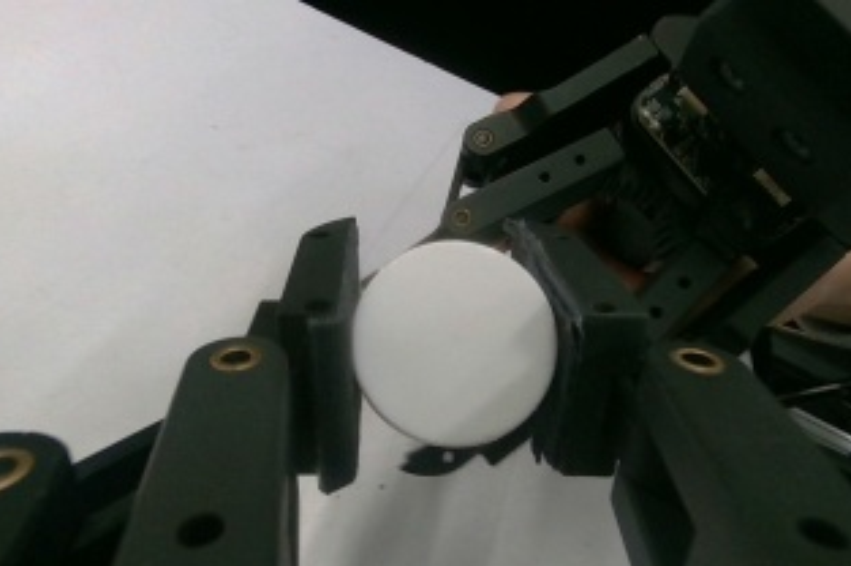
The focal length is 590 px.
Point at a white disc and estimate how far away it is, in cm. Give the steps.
Pixel: (455, 338)
Edge pixels: (455, 243), (455, 444)
Size in the image = 444 − 243 = 201 px
Physical size ≈ 3.2 cm
Distance from the camera = focal length × physical size ÷ size in the image = 590 × 3.2 ÷ 201 = 9.4 cm
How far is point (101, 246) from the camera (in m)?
0.23
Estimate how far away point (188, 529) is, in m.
0.06
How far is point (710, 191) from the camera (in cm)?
14.1
